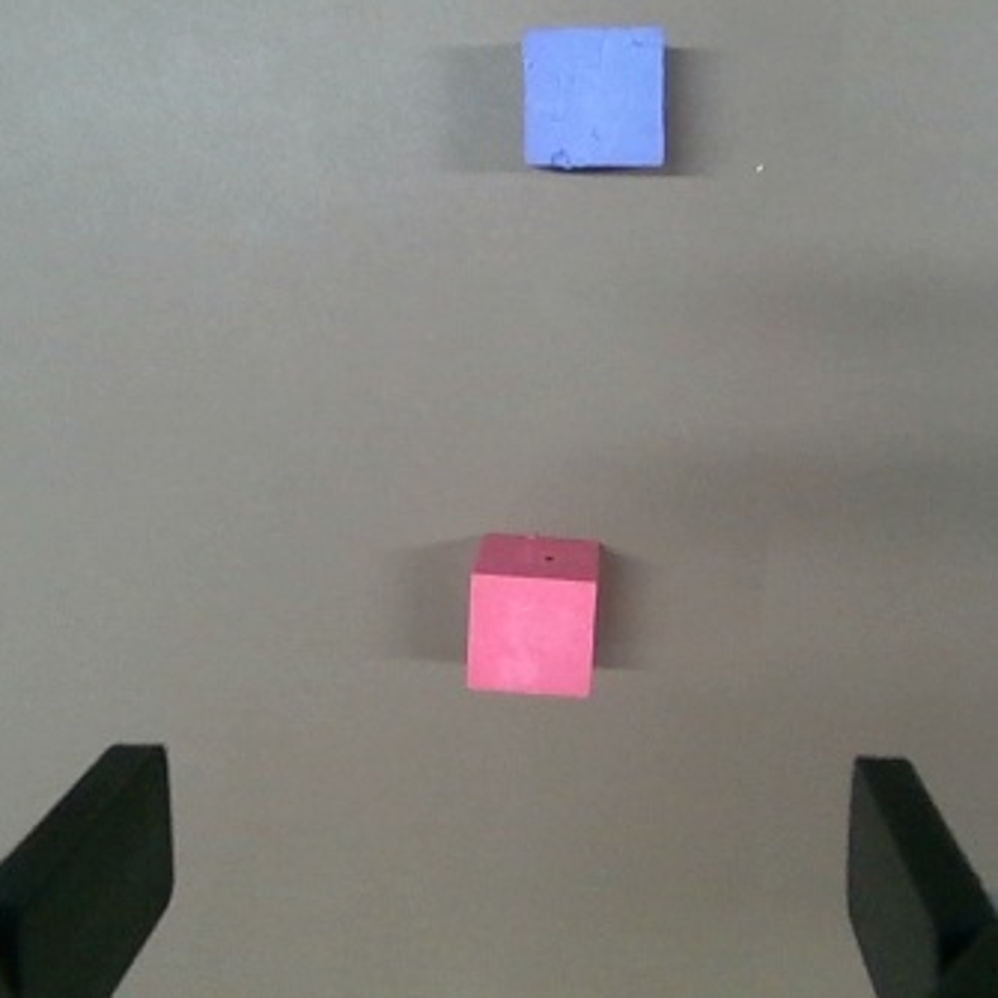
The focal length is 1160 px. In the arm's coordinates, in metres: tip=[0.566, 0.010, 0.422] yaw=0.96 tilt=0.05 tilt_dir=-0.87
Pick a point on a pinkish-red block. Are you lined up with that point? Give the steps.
Pinkish-red block: pixel (537, 582)
Where the gripper would land: (576, 390)
Error right in the picture ≈ -0.018 m
Error up in the picture ≈ -0.084 m
Picture right, in the arm's axes = (cos(yaw), sin(yaw)) = (cos(0.96), sin(0.96)) = (0.574, 0.819)
Picture up, in the arm's axes = (-sin(yaw), cos(yaw)) = (-0.819, 0.574)
Move = error right * picture right + error up * picture up = -0.018 * (0.574, 0.819) + (-0.084) * (-0.819, 0.574) = (0.058, -0.063) m
Target = tip + move = (0.566, 0.010) + (0.058, -0.063) = (0.624, -0.053) m
Distance to move = sqrt(0.058^2 + (-0.063)^2) = 0.086 m
Lined up (within 0.02 m)? 0.086 >= 0.02, so no
